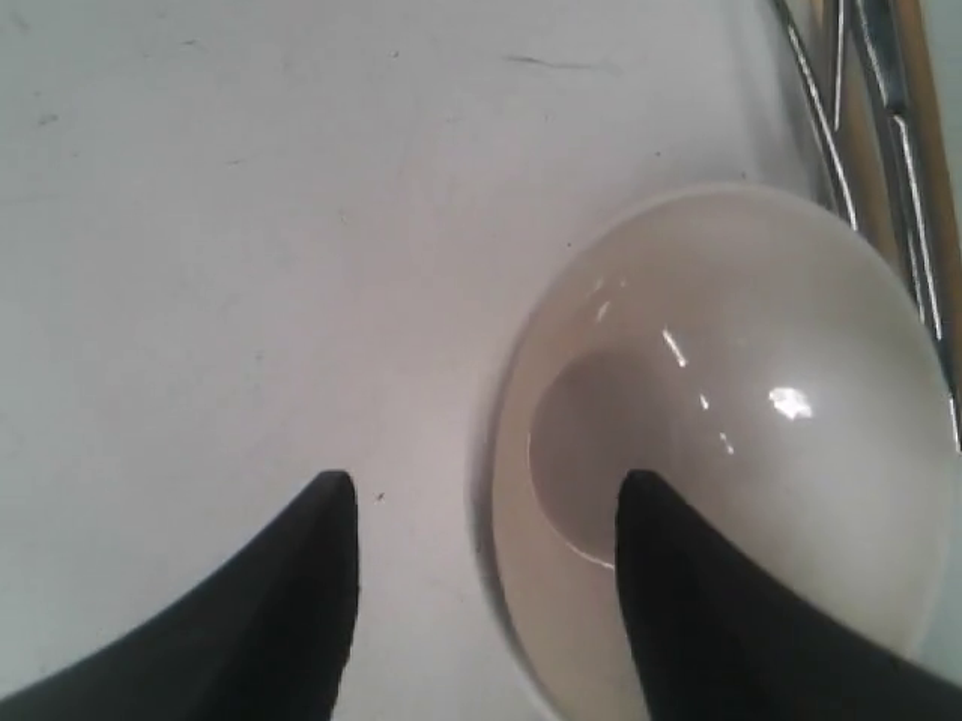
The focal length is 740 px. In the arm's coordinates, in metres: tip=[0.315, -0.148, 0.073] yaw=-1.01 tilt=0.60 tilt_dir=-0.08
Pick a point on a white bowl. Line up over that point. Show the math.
White bowl: pixel (732, 349)
Spot straight below the gripper: (386, 487)
Offset right in the picture ≈ 0.097 m
Offset up in the picture ≈ 0.036 m
Picture right, in the arm's axes = (cos(yaw), sin(yaw)) = (cos(-1.01), sin(-1.01)) = (0.532, -0.847)
Picture up, in the arm's axes = (-sin(yaw), cos(yaw)) = (0.847, 0.532)
Move = offset right · picture right + offset up · picture up = 0.097 · (0.532, -0.847) + 0.036 · (0.847, 0.532) = (0.082, -0.063) m
Goal = tip + move = (0.315, -0.148) + (0.082, -0.063) = (0.397, -0.211) m
Distance to move = √(0.082² + (-0.063)²) = 0.103 m
Lined up before the move (within 0.02 m)? 0.103 ≥ 0.02, so no
